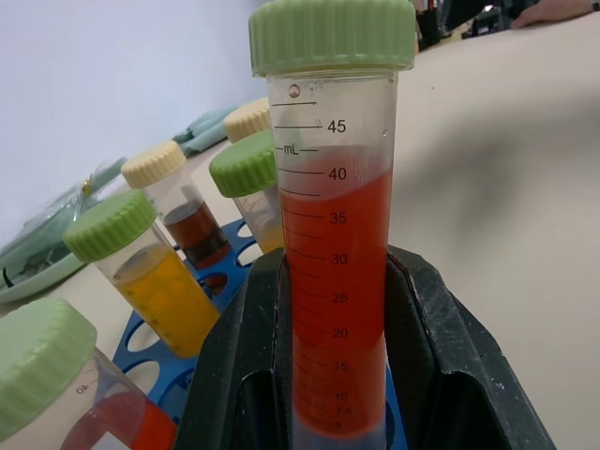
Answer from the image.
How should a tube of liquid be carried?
Upright, with a gentle grip
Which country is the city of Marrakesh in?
Morocco
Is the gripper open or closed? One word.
Closed
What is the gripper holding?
It is holding a clear capped tube of red liquid.
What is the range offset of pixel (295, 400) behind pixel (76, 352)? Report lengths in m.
0.022
